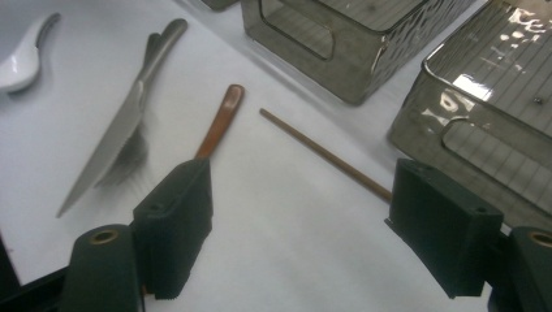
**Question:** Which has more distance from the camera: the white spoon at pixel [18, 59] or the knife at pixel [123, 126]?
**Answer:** white spoon

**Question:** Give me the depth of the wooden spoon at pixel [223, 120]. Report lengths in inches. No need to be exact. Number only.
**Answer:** 9

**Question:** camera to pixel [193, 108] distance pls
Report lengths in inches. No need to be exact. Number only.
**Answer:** 10

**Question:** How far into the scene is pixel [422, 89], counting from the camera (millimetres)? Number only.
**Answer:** 176

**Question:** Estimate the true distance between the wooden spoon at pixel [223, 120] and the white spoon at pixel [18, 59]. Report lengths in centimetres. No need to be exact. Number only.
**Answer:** 22

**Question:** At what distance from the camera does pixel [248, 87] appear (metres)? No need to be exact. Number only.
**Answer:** 0.26

